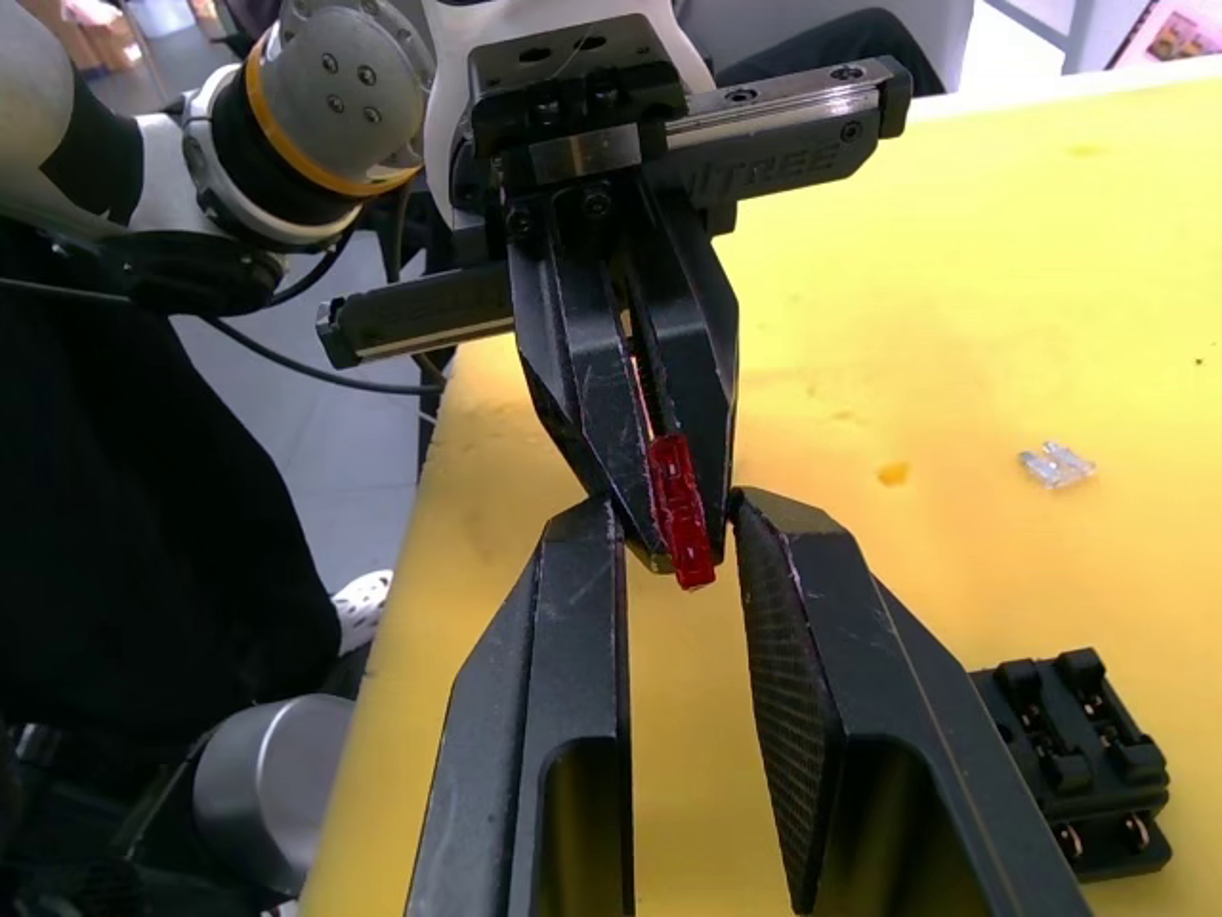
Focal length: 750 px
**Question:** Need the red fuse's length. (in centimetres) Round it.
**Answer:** 2 cm.

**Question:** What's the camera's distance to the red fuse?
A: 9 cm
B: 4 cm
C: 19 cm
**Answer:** A

